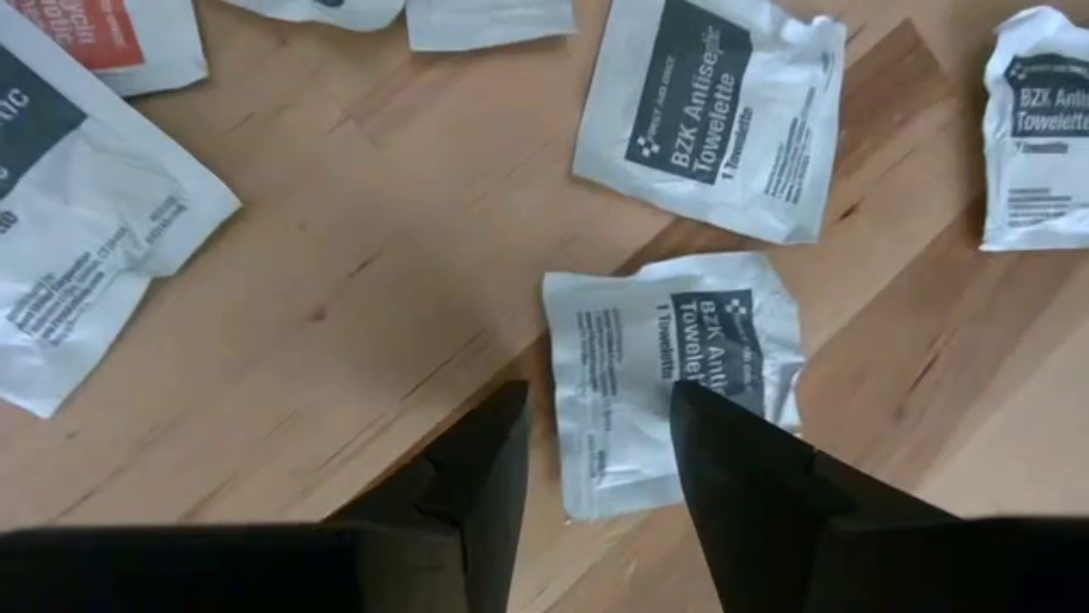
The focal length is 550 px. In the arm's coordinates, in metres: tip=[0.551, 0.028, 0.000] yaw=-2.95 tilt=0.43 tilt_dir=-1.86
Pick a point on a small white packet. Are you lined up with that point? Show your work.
Small white packet: at (672, 366)
Spot straight below the gripper: (600, 397)
Gap right in the picture ≈ 0.015 m
Gap up in the picture ≈ 0.006 m
Picture right, in the arm's axes = (cos(yaw), sin(yaw)) = (cos(-2.95), sin(-2.95)) = (-0.982, -0.190)
Picture up, in the arm's axes = (-sin(yaw), cos(yaw)) = (0.190, -0.982)
Move = gap right · picture right + gap up · picture up = 0.015 · (-0.982, -0.190) + 0.006 · (0.190, -0.982) = (-0.014, -0.009) m
Goal = tip + move = (0.551, 0.028) + (-0.014, -0.009) = (0.537, 0.019) m
Length of the move = √((-0.014)² + (-0.009)²) = 0.017 m
Lined up (within 0.02 m)? 0.017 < 0.02, so yes
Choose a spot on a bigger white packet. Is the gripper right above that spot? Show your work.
Bigger white packet: at (77, 239)
Spot straight below the gripper: (600, 397)
Gap right in the picture ≈ -0.094 m
Gap up in the picture ≈ 0.030 m
Picture right, in the arm's axes = (cos(yaw), sin(yaw)) = (cos(-2.95), sin(-2.95)) = (-0.982, -0.190)
Picture up, in the arm's axes = (-sin(yaw), cos(yaw)) = (0.190, -0.982)
Move = gap right · picture right + gap up · picture up = -0.094 · (-0.982, -0.190) + 0.030 · (0.190, -0.982) = (0.098, -0.012) m
Goal = tip + move = (0.551, 0.028) + (0.098, -0.012) = (0.649, 0.016) m
Length of the move = √(0.098² + (-0.012)²) = 0.099 m
Lined up (within 0.02 m)? 0.099 ≥ 0.02, so no
